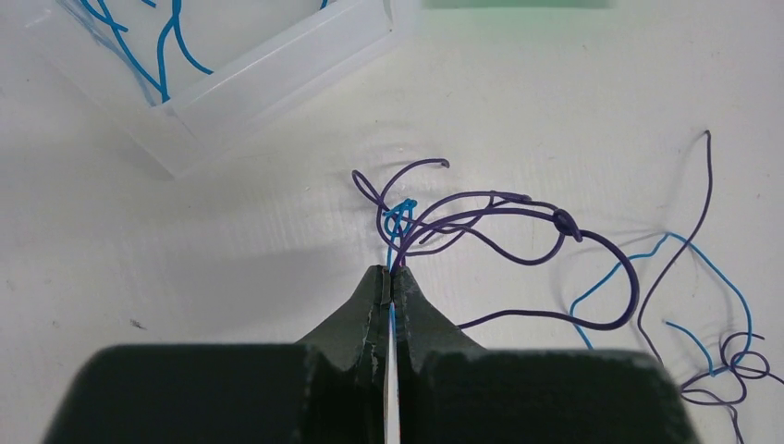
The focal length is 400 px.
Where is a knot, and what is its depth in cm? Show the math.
Pixel: (564, 222)
Edges: (553, 212), (581, 240)
Size in the image = sqrt((581 - 553)^2 + (240 - 212)^2) = 40 px
Physical size: about 2.4 cm
Depth = focal length * physical size / size in the image = 400 * 2.4 / 40 = 24.0 cm
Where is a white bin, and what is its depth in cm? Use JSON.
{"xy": [278, 46], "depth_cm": 14.4}
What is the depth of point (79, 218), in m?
0.17
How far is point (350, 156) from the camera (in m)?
0.20
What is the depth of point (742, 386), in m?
0.27
